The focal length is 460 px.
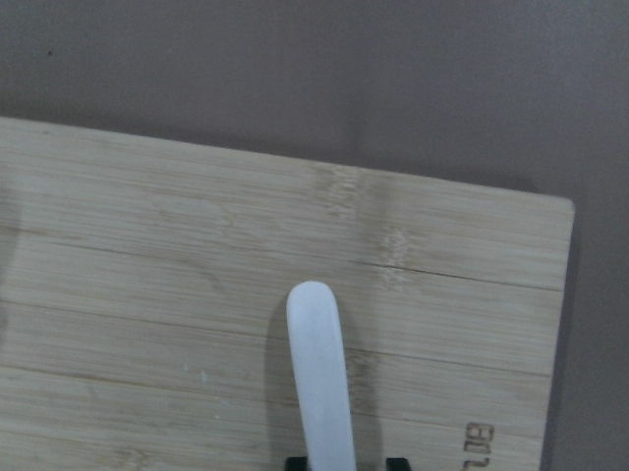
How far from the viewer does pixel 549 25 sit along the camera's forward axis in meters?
0.179

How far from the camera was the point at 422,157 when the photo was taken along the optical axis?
17.8 centimetres

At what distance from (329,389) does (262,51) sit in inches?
4.96

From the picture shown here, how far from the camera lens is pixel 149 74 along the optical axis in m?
0.174

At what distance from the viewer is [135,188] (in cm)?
16.1

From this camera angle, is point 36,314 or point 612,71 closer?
point 36,314

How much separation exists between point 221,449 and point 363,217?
0.097m

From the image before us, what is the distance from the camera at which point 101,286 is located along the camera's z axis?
0.160m

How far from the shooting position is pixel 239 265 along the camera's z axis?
16.2 cm

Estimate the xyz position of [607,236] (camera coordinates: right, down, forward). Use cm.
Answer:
(11.5, -0.1, 17.9)

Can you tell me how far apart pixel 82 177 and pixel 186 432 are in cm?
9.7

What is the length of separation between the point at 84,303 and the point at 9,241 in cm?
3.4

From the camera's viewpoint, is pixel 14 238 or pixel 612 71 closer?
pixel 14 238

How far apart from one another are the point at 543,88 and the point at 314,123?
91 millimetres

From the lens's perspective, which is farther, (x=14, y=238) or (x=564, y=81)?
(x=564, y=81)

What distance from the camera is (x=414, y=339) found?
0.538ft

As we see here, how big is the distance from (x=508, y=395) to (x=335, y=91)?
130 mm

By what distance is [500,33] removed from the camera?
0.587 ft

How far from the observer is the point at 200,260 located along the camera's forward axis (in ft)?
0.531

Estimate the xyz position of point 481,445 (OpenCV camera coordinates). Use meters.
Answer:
(0.060, 0.075, 0.164)

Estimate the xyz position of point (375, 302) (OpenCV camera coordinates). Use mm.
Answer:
(22, 23, 164)
